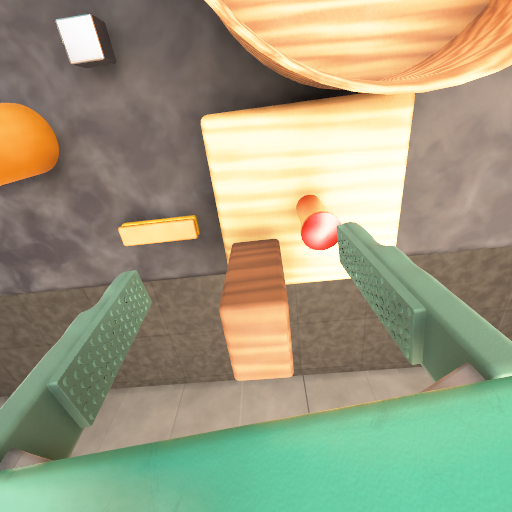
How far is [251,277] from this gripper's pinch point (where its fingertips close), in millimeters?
52

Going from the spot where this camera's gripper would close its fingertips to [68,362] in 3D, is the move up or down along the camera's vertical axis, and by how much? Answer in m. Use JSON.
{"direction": "down", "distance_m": 0.029}

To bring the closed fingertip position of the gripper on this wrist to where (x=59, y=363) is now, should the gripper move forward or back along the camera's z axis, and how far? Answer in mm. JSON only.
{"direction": "back", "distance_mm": 57}

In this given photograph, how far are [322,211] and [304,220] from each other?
0.52 inches

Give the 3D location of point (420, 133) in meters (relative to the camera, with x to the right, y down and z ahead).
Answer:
(0.149, -0.111, 0.249)

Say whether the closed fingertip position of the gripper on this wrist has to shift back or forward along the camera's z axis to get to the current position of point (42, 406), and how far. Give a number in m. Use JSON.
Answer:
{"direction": "back", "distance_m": 0.066}

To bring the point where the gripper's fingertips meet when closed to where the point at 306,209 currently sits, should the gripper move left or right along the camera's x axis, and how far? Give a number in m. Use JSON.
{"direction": "right", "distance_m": 0.046}

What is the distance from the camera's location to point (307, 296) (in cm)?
137.4

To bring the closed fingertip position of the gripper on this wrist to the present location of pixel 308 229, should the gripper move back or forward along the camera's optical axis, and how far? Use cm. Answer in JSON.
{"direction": "forward", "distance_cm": 4.0}

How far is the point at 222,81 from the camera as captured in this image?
9.16 inches

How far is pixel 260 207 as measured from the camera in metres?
0.237

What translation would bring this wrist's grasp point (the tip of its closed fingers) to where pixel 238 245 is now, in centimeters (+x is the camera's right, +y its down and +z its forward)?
(-0.7, -1.5, 10.1)

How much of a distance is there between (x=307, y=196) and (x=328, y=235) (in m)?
0.055

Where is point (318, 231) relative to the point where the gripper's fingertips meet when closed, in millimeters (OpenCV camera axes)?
(51, -22, 38)

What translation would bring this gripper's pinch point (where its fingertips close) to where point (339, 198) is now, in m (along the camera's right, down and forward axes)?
(0.079, -0.054, 0.087)

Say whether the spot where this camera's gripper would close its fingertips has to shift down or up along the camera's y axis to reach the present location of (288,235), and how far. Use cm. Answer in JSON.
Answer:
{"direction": "up", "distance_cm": 2.4}

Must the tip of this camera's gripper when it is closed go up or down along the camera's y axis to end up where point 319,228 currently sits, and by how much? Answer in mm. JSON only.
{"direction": "up", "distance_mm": 24}

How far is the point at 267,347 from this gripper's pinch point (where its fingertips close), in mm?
69

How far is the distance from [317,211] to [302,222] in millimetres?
19

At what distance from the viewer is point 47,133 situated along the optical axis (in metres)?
0.241
